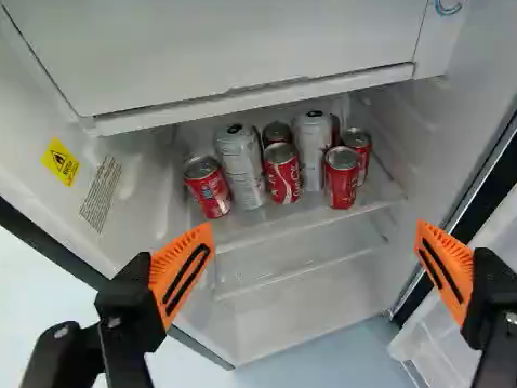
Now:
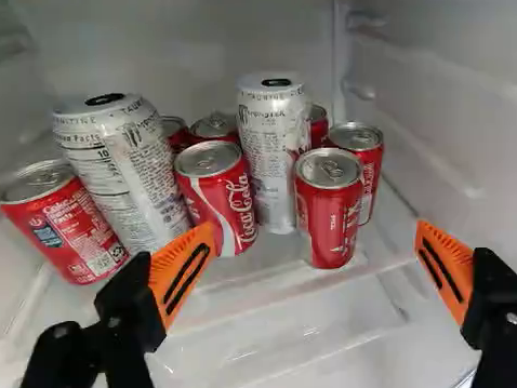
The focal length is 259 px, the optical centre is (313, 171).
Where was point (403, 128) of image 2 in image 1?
[385, 128]
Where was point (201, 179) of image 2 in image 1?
[279, 165]
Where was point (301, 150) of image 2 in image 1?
[327, 148]
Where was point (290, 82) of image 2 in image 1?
[321, 113]
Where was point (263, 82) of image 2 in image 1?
[308, 114]
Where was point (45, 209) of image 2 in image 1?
[209, 181]
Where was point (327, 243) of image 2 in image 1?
[340, 196]
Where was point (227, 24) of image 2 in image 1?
hidden
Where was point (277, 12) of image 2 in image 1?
hidden
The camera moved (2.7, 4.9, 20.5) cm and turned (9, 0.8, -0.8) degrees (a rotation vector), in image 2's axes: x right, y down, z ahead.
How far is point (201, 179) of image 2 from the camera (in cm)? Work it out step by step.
Same point in image 1: (279, 165)
Lens distortion: small
With the camera's turn undone = (279, 165) rotated by (-9, -0.8, 0.8) degrees = (275, 205)
Shift in x = 275 − 201 = 74 px
Pixels from centre = 275 − 313 = -38 px
Depth = (focal length × move right − pixels from centre × move ahead) / shift = (259 × 2.7 − (-38) × 20.5) / 74 = (699.3 − (-779)) / 74 = 1478.3 / 74 = 20.0 cm
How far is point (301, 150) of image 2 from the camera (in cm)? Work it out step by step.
Same point in image 1: (327, 148)
Lens distortion: small
With the camera's turn undone = (327, 148) rotated by (-9, -0.8, 0.8) degrees = (323, 189)
Shift in y = 189 − 150 = 39 px
Pixels from centre = 189 − 171 = 18 px
Depth = (focal length × move down − pixels from centre × move ahead) / shift = (259 × 4.9 − 18 × 20.5) / 39 = (1269.1 − 369) / 39 = 900.1 / 39 = 23.1 cm
